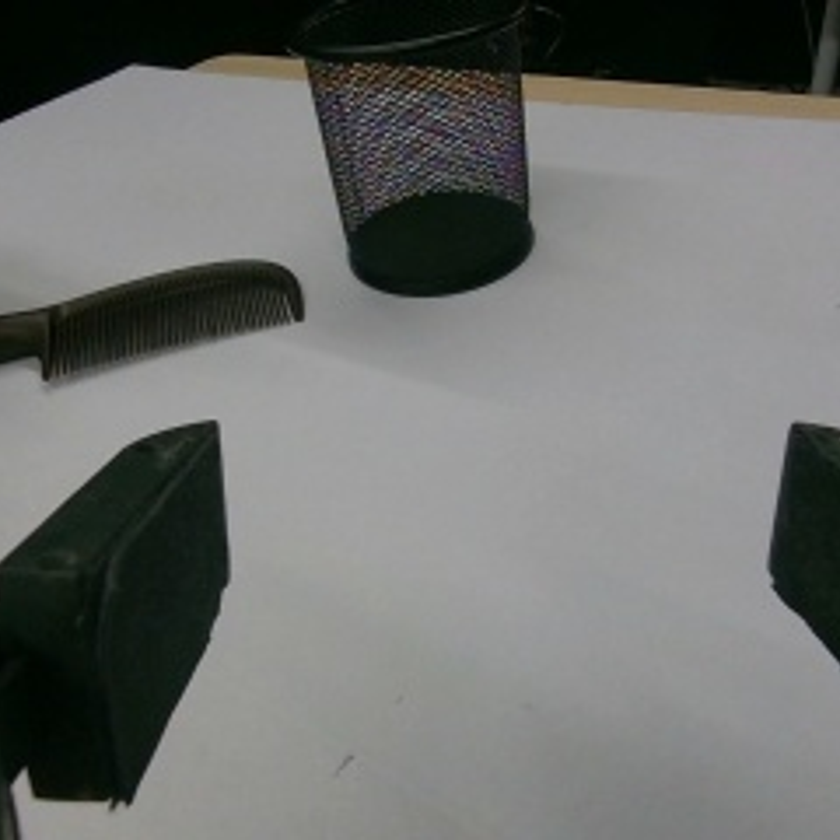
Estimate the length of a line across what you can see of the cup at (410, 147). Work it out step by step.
True span ≈ 7.5 cm
Edge pixels: (328, 149), (524, 146)
Span in the image = √((524 - 328)² + (149 - 146)²) = 196 px
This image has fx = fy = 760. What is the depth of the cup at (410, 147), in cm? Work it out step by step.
Depth = focal length · true span / span in the image = 760 · 7.5 / 196 = 29.1 cm
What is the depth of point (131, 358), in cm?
30.8
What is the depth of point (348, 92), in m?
0.265
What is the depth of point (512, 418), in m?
0.252
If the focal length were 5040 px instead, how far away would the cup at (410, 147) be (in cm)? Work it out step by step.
Depth = focal length · true span / span in the image = 5040 · 7.5 / 196 = 192.9 cm
